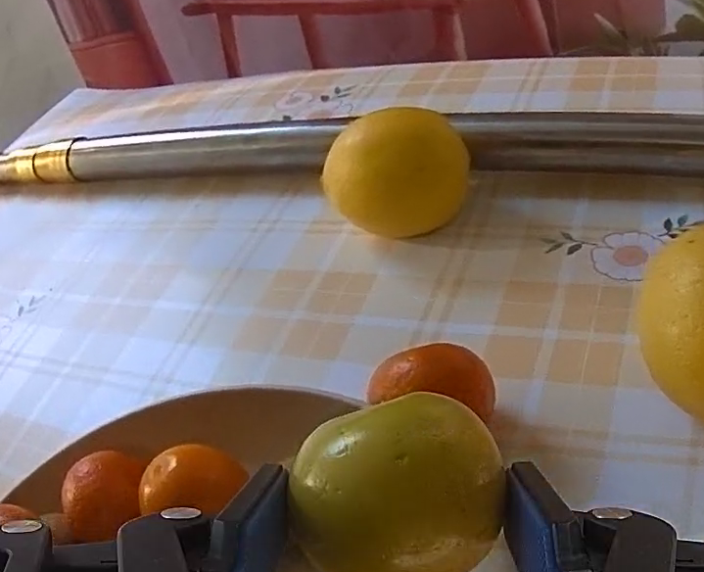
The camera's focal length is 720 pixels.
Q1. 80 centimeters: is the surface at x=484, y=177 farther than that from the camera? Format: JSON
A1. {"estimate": false}

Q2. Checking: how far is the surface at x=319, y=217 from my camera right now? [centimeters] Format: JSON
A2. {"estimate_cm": 35.6}

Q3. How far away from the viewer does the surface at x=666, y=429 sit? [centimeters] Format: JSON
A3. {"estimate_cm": 21.3}

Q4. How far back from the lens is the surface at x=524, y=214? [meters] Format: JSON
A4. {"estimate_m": 0.313}

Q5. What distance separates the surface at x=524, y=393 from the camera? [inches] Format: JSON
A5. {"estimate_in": 9.5}

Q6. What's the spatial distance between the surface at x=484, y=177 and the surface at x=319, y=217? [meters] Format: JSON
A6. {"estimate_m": 0.081}

